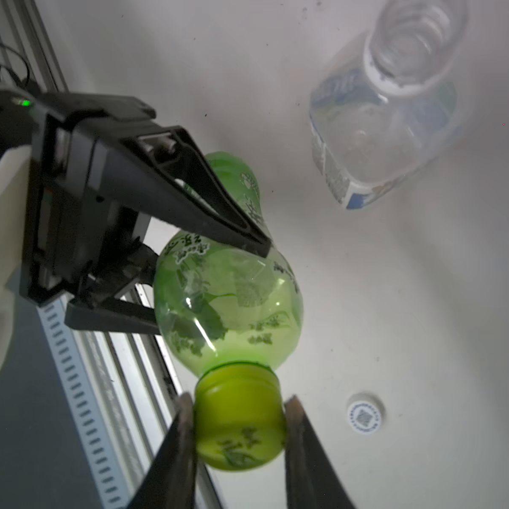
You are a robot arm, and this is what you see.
A caption banner slides in from one edge of the photo. From which edge, bottom or top, must it come to cover the yellow-green cap at (240, 421) before the green bottle at (228, 303)? Format: JSON Answer: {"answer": "bottom"}
If the yellow-green cap at (240, 421) and the white cap at (364, 414) swapped places, would the yellow-green cap at (240, 421) end up farther from the camera than it is now? Format: JSON Answer: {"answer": "yes"}
From the camera's view, which side of the white cap at (364, 414) should I push, right or left, to slide it toward the green bottle at (228, 303)? Format: JSON Answer: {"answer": "right"}
Suppose the green bottle at (228, 303) is dragged straight away from the white cap at (364, 414). Which way does it move in the camera's view, left or right? Format: JSON Answer: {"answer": "left"}
Would the white cap at (364, 414) take up less of the picture if it were relocated to the green bottle at (228, 303)'s position? Format: JSON Answer: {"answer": "no"}
